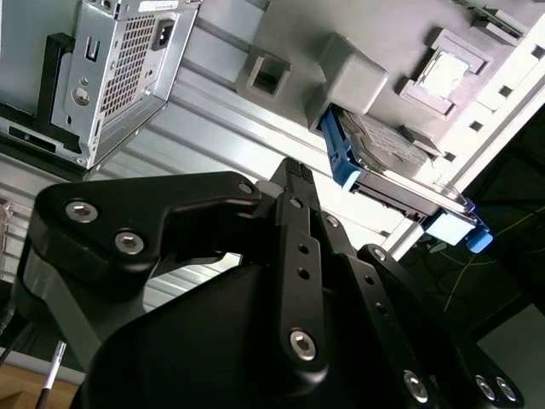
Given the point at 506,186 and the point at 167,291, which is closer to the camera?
the point at 167,291

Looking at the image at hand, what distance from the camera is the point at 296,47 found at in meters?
0.316

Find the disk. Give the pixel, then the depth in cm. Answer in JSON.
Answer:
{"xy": [393, 152], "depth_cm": 25.8}

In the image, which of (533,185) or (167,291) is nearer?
(167,291)

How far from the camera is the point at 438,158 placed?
0.374m

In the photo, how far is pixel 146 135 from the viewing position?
0.373 meters

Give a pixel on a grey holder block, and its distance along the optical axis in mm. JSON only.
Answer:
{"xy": [358, 72], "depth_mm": 192}

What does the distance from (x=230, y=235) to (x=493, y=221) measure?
5.149 ft

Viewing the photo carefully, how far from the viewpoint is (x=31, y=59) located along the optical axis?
182 millimetres

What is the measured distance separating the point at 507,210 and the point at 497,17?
4.380ft

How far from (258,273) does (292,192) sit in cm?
5.8

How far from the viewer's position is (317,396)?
0.063m

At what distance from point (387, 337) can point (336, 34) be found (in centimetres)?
29.7

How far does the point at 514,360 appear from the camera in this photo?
1.571 m

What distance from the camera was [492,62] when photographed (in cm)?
30.6

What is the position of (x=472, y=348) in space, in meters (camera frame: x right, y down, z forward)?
(0.055, 0.040, 0.091)

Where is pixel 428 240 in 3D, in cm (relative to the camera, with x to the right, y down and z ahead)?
(67.3, 16.2, 143.5)

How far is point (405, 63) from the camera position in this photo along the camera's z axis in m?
0.317

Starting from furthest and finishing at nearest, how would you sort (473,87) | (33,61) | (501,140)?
(501,140) > (473,87) > (33,61)
